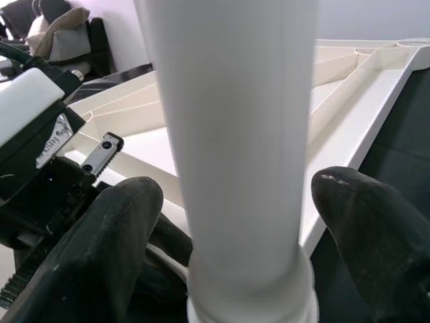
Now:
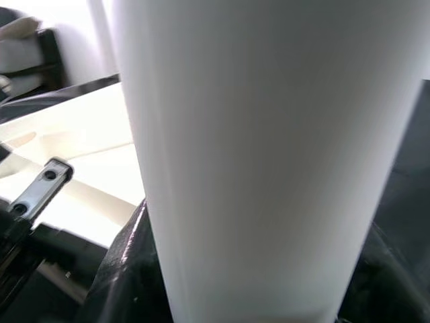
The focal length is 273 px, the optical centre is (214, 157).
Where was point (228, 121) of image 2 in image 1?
[252, 95]
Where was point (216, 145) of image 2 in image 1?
[243, 112]
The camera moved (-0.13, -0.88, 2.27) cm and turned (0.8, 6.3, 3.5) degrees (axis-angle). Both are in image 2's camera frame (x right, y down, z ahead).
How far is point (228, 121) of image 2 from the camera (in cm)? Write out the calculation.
Same point in image 1: (252, 95)
Lens distortion: small
With the camera's turn undone = (252, 95) rotated by (-0.8, -6.3, -3.5) degrees = (218, 98)
Shift in y = 98 − 121 = -23 px
Pixels from centre = 98 − 157 = -59 px
Depth = (focal length × move down − pixels from centre × move ahead) ÷ shift = (273 × (-0.88) − (-59) × 2.27) ÷ (-23) = (-240.24 − (-133.93)) ÷ (-23) = -106.31 ÷ (-23) = 4.6 cm
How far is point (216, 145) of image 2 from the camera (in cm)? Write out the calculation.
Same point in image 1: (243, 112)
Lens distortion: small
With the camera's turn undone = (243, 112) rotated by (-0.8, -6.3, -3.5) degrees = (210, 115)
Shift in y = 115 − 145 = -30 px
Pixels from centre = 115 − 157 = -42 px
Depth = (focal length × move down − pixels from centre × move ahead) ÷ shift = (273 × (-0.88) − (-42) × 2.27) ÷ (-30) = (-240.24 − (-95.34)) ÷ (-30) = -144.9 ÷ (-30) = 4.8 cm
